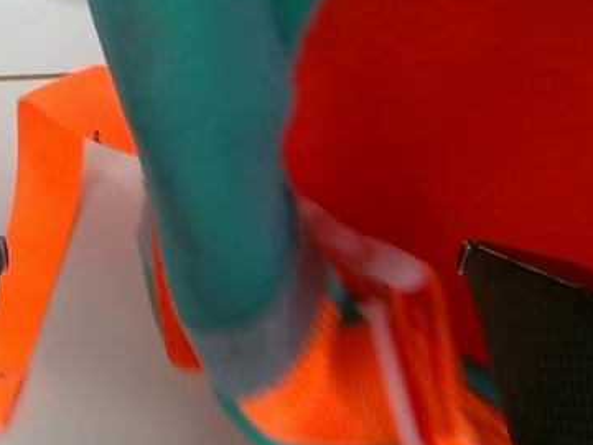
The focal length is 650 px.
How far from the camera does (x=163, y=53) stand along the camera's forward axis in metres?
0.08

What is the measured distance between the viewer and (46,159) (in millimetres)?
219

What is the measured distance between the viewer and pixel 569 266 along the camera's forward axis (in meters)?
0.09

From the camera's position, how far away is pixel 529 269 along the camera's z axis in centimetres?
8.9

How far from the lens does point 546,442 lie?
0.09m

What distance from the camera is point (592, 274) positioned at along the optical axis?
0.09 meters
